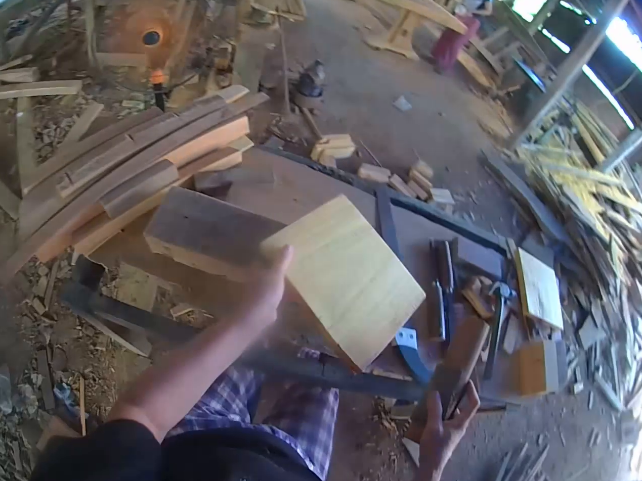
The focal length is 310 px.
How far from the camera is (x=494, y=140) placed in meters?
2.70

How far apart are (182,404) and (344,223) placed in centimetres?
37.9

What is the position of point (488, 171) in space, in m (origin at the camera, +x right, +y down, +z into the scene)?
(1.419, -0.607, 2.329)

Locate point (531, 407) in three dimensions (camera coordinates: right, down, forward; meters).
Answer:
(1.295, 0.957, 1.354)

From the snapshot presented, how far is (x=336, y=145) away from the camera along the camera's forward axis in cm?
166.9

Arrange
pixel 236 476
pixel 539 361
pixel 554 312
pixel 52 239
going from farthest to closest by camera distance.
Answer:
pixel 554 312 → pixel 539 361 → pixel 52 239 → pixel 236 476

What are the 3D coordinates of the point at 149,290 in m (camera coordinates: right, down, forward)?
(-0.670, 0.187, 1.082)

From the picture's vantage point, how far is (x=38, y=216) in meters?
0.41

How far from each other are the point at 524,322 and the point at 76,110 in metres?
2.34

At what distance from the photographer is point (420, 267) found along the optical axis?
693mm

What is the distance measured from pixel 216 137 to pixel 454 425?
0.71 meters

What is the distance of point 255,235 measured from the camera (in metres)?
0.54

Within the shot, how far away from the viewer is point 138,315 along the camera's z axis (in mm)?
520

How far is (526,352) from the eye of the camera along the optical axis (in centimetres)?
66.2

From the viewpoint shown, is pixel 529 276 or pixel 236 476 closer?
pixel 236 476

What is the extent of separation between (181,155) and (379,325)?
50.4cm

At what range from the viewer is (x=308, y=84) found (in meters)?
1.72

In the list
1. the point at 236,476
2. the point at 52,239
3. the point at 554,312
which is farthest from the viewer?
the point at 554,312

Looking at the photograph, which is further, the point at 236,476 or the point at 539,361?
the point at 539,361

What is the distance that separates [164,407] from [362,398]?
1.06 metres

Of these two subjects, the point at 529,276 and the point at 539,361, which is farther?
the point at 529,276

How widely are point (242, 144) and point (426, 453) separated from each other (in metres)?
0.71

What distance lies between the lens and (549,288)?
2.652 feet
